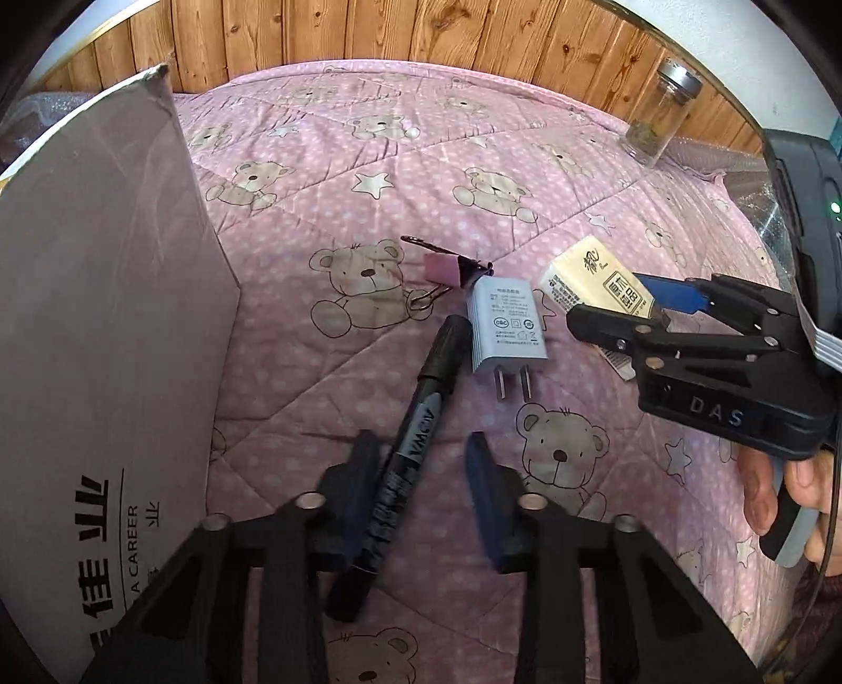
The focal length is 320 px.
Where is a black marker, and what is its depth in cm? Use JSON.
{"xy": [451, 345], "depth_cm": 13.7}
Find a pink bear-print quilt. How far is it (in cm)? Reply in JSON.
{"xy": [320, 162], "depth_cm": 19.9}
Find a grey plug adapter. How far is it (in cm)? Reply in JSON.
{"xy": [504, 317], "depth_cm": 13.7}
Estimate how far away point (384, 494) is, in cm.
10.7
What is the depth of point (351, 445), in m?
0.12
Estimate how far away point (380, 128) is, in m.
0.23
